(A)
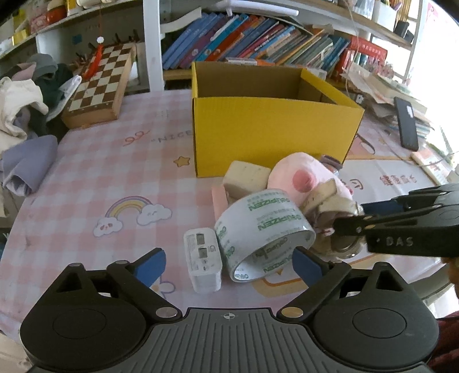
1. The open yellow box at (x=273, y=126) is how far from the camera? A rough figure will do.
roughly 25 centimeters
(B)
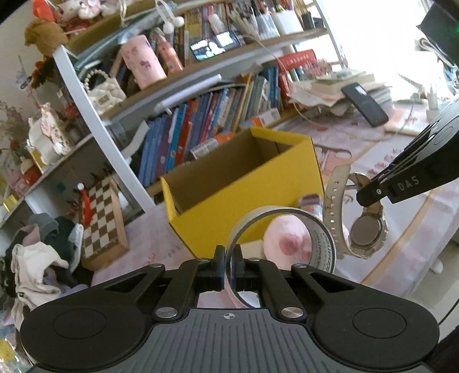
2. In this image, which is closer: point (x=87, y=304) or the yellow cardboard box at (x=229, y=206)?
point (x=87, y=304)
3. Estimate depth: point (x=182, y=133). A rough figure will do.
roughly 68 centimeters
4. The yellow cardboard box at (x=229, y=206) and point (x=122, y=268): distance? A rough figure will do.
roughly 33 centimeters
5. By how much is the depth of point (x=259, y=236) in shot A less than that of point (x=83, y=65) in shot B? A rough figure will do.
28 centimeters
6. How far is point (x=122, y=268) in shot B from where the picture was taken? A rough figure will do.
roughly 44 centimeters
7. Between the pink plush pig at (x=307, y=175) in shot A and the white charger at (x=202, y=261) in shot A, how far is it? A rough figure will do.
roughly 12 centimeters
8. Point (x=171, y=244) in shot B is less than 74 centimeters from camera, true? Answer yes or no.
yes
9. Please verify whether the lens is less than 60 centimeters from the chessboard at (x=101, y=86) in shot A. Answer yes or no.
yes
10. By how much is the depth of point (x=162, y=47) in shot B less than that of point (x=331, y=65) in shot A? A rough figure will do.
11 centimeters
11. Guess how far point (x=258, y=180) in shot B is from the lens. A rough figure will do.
roughly 29 centimeters
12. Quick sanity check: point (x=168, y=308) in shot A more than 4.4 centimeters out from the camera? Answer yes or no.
yes
